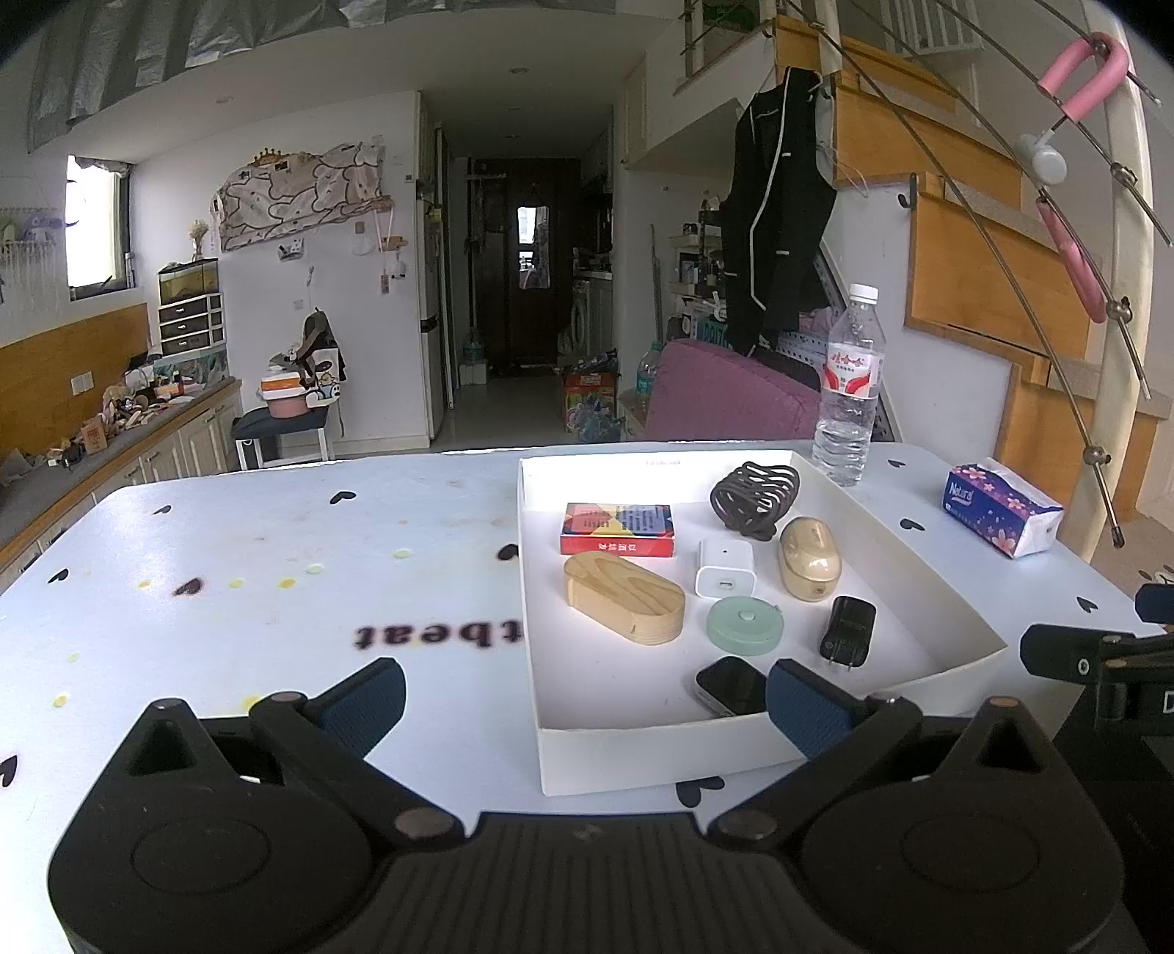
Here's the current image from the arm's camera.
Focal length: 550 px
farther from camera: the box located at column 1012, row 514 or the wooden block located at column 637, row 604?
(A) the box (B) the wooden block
A
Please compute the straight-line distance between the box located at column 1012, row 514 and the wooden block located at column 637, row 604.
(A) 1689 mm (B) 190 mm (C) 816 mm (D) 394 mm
D
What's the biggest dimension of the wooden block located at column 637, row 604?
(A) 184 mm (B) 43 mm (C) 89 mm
C
